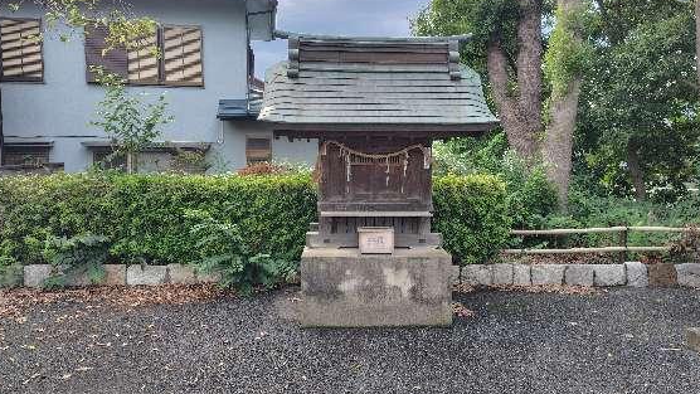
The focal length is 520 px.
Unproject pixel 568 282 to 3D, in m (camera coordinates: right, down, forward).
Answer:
(3.91, 1.53, 9.15)

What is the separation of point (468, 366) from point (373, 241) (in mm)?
2156

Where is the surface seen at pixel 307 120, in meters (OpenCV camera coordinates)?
(-0.54, -0.99, 6.72)

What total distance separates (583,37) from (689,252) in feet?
19.4

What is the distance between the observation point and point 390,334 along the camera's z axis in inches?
273

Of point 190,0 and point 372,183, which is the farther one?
point 190,0

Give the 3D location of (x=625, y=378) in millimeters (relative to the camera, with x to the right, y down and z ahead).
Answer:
(3020, 1990, 5573)

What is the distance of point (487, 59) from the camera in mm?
14981

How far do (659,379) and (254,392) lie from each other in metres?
4.36

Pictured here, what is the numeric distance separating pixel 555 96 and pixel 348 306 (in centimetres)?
811

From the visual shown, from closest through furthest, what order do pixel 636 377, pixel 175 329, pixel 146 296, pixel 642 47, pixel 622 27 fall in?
pixel 636 377 → pixel 175 329 → pixel 146 296 → pixel 642 47 → pixel 622 27

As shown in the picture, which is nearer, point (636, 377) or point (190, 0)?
point (636, 377)

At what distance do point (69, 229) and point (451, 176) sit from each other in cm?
669

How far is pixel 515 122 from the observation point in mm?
14336

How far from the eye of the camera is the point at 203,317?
751 cm

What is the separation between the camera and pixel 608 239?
10192 mm

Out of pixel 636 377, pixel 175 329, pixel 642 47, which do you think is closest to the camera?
pixel 636 377

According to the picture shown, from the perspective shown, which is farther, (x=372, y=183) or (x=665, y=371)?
(x=372, y=183)

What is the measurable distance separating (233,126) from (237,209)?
751 centimetres

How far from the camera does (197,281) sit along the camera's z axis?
30.0 feet

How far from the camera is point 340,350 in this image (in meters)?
6.41

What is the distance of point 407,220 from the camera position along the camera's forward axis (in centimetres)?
758

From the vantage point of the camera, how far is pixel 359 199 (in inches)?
289
